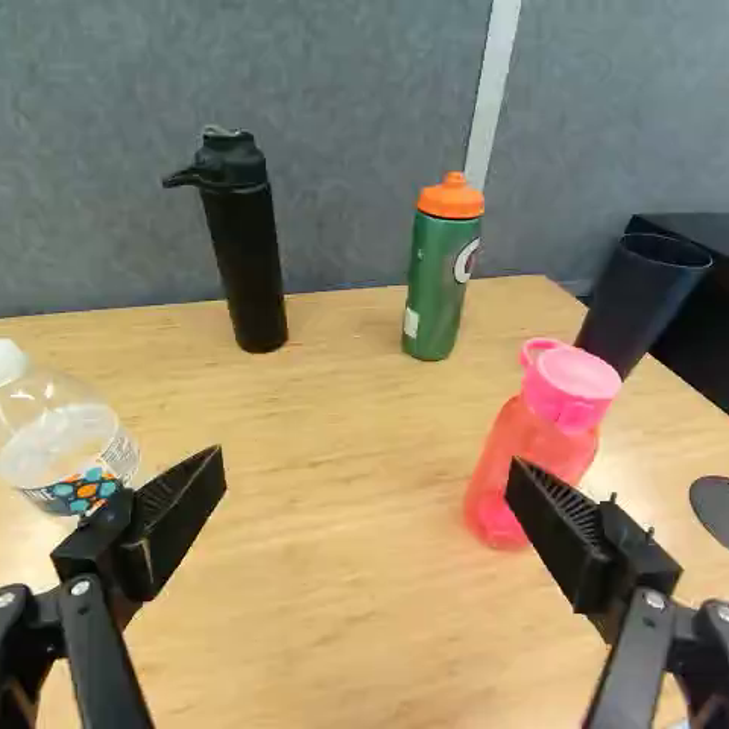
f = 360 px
After a quarter turn to the left, which edge would the black cup near (652, 269) be closer to, the bottom or top?
top

Suppose the lens is sharp at the distance of the pink-red bottle near (549, 424). Is the green bottle near (450, 205) blurry from being in front of the focus or behind the focus?
behind the focus

If you average the pixel positions of the pink-red bottle near (549, 424) and the tall black bottle near (227, 170), is the result to the left or right of the pink-red bottle near (549, 424)?
left

Suppose wrapping paper unrolled sideways across the frame reached the black cup near (652, 269) first and the tall black bottle near (227, 170) second. Which edge, left or right, did it start at?
right

